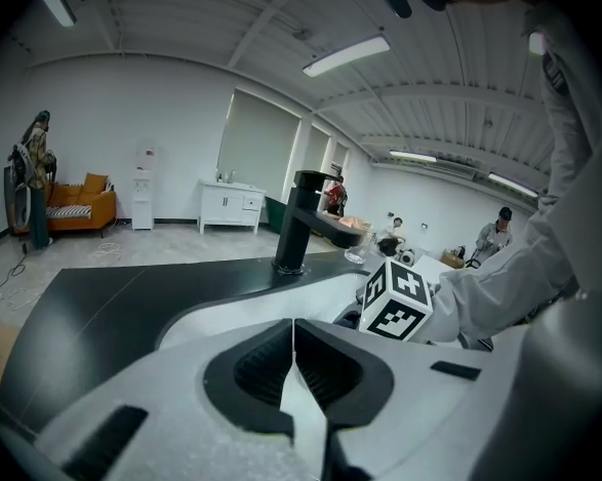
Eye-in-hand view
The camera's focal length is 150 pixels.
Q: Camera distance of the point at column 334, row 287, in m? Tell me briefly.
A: 0.33 m from the camera.
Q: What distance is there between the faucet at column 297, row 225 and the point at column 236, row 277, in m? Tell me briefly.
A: My estimate is 0.12 m.
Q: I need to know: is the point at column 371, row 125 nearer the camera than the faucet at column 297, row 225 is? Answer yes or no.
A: no
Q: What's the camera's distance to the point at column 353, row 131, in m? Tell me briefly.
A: I'd say 3.41 m.
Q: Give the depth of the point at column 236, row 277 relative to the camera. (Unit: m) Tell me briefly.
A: Depth: 0.22 m.
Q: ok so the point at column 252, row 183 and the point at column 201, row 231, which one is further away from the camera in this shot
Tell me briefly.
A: The point at column 252, row 183.
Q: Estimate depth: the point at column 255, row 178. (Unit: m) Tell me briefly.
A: Maybe 2.79 m.
